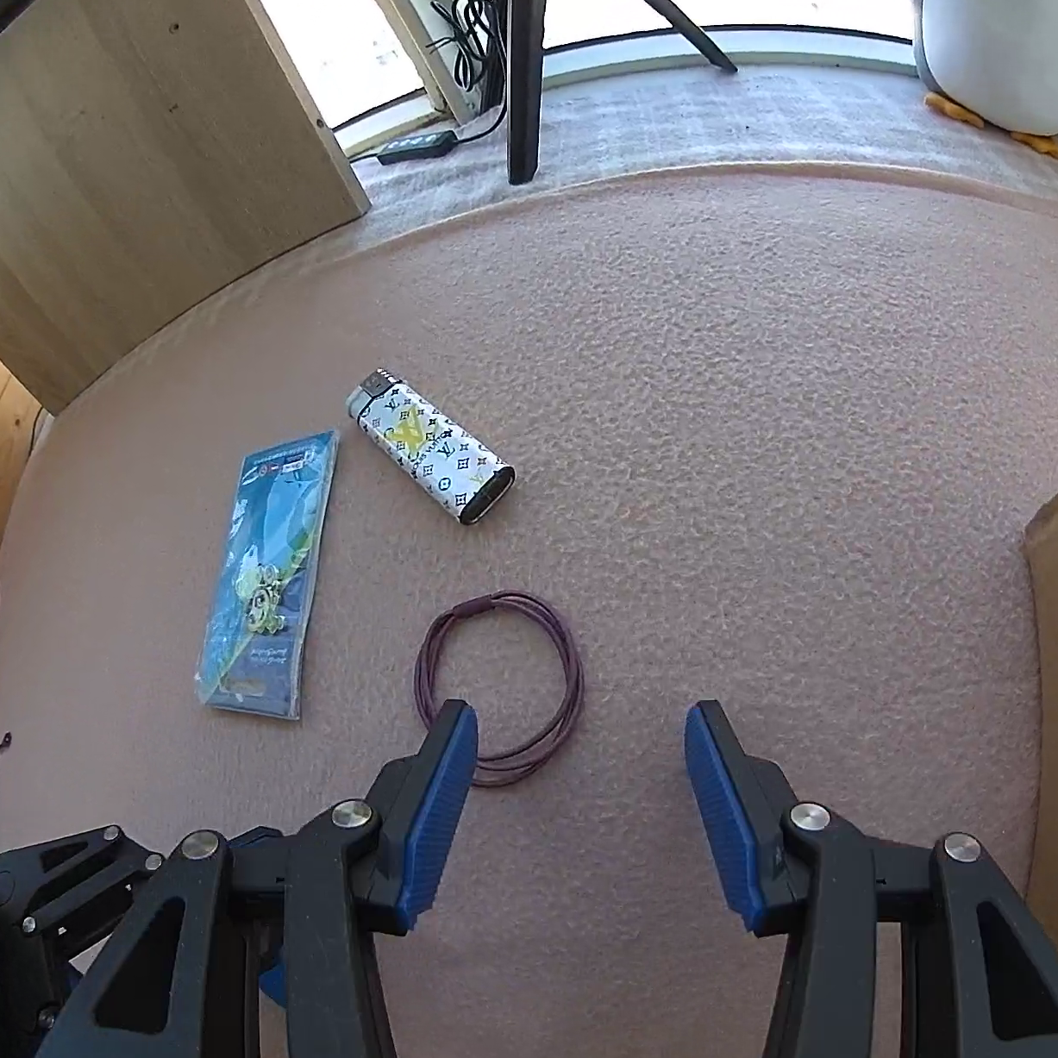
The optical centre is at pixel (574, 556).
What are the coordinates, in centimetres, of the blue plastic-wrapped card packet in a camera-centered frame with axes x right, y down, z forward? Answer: (-11.4, 0.2, 17.1)
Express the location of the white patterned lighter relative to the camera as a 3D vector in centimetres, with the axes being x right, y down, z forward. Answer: (-4.6, -4.0, 16.2)
